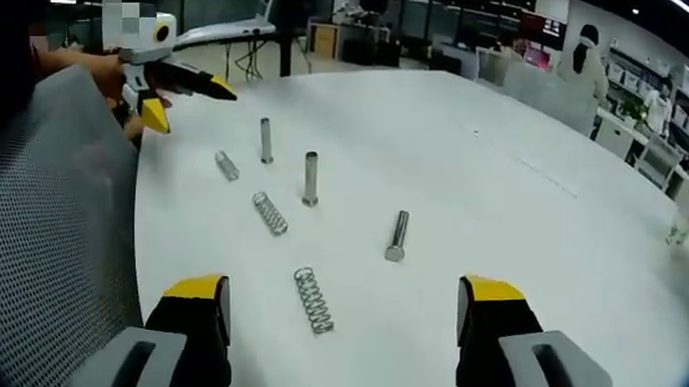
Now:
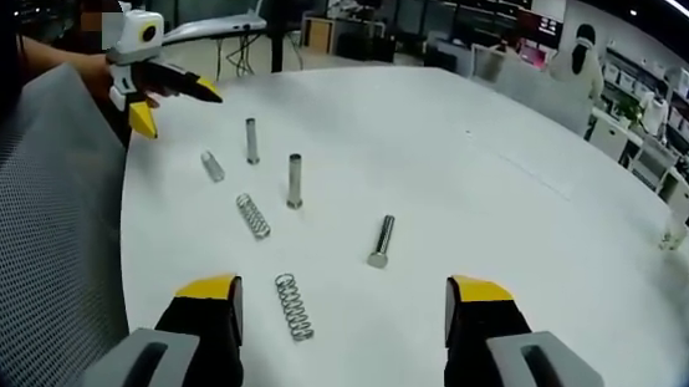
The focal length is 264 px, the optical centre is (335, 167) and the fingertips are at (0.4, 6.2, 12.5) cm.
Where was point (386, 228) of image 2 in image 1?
[401, 222]
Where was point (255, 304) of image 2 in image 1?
[272, 298]
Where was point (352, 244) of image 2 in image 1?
[368, 239]
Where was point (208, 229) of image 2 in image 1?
[224, 226]
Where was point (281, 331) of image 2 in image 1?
[301, 324]
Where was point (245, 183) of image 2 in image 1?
[260, 182]
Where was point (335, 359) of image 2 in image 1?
[350, 354]
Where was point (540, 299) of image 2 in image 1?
[549, 295]
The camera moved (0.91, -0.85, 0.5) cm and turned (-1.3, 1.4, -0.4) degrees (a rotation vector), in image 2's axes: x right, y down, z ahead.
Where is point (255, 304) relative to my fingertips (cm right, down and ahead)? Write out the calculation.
In image 1: (272, 298)
Lens distortion: too large to triangulate
Depth ≈ 17.3 cm
Right of the camera ≈ -6.0 cm
Down from the camera ≈ 10.3 cm
From the fingertips = (right, down, depth) - fingertips = (-6.0, 10.3, 17.3) - (0.4, 6.2, 12.5) = (-6.4, 4.1, 4.8) cm
Would the fingertips close on that exact spot? no
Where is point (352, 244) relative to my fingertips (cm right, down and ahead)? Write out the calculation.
In image 1: (368, 239)
Lens distortion: small
Corrected for the turn = (368, 239) rotated by (1.3, -1.4, 0.4) degrees = (361, 233)
Shift in y = 233 - 244 = -11 px
Pixels from centre = 233 - 167 = 66 px
Depth = (focal length · move down - pixels from centre · move ahead) / shift = (264 · (-0.85) - 66 · 0.5) / (-11) = (-224.4 - 33) / (-11) = -257.4 / (-11) = 23.4 cm
Right of the camera ≈ 1.6 cm
Down from the camera ≈ 7.0 cm
From the fingertips = (right, down, depth) - fingertips = (1.6, 7.0, 23.4) - (0.4, 6.2, 12.5) = (1.2, 0.8, 10.9) cm
Would the fingertips close on that exact spot? no
